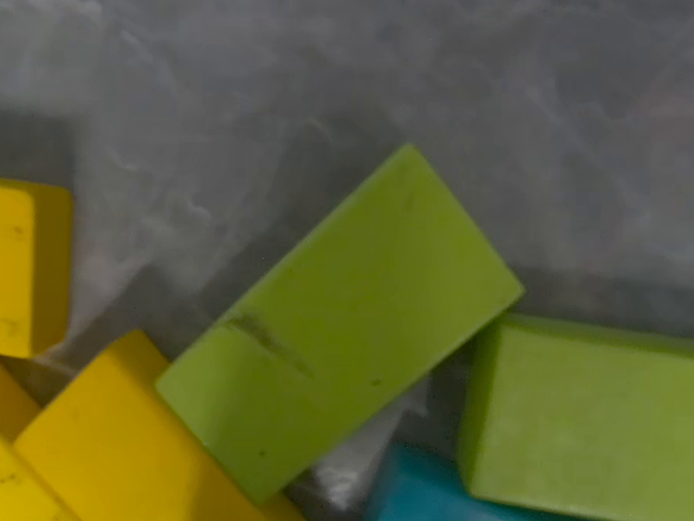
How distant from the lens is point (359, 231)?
90mm

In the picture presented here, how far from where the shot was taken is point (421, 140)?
10.2 cm

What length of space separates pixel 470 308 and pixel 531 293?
0.02 metres

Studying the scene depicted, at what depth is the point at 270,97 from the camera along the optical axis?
101 mm

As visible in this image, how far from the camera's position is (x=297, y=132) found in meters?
0.10

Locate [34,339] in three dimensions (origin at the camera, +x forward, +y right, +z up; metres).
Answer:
(0.093, -0.061, -0.014)

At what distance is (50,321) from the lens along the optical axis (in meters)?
0.10

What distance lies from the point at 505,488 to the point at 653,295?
4.3cm

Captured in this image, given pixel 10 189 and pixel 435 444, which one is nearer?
pixel 10 189

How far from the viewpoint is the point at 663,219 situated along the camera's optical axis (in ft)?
0.34

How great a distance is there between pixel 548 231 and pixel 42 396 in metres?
0.11

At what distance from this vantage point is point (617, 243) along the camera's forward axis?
0.10 m

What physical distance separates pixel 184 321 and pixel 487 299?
0.06 m

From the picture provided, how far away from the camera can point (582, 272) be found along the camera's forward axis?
0.11 m

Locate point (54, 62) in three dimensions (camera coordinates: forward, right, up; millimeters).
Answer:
(99, -57, 36)

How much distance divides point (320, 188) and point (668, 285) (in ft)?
0.22

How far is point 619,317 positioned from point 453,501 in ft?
0.15

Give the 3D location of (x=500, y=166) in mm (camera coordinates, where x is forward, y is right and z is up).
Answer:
(103, 27, 15)

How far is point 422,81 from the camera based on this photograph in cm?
10.1
